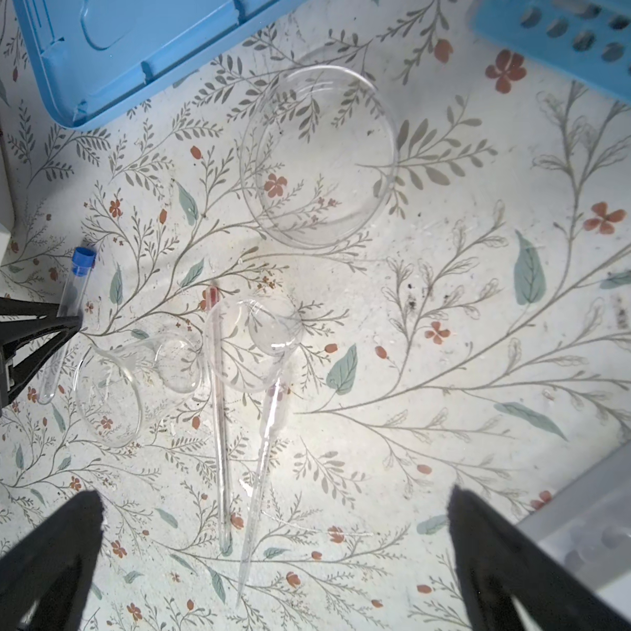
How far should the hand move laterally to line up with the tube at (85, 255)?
Close to 153 millimetres left.

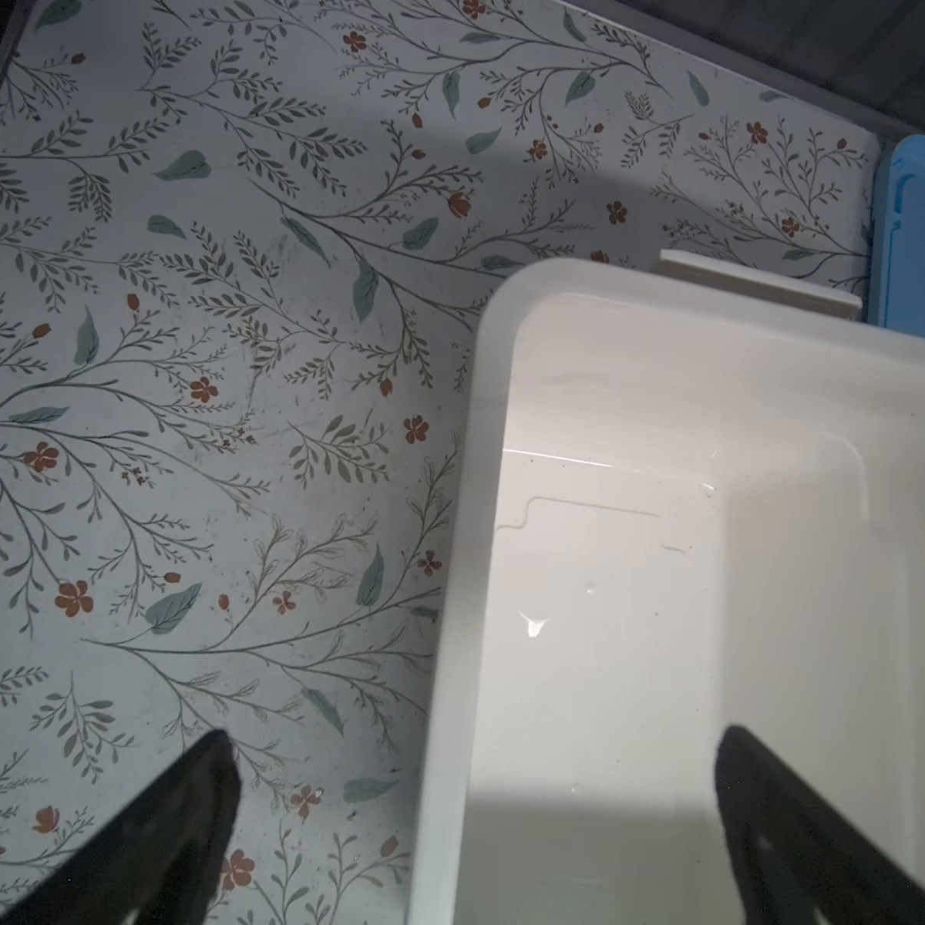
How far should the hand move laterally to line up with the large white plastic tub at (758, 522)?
Close to 191 millimetres right.

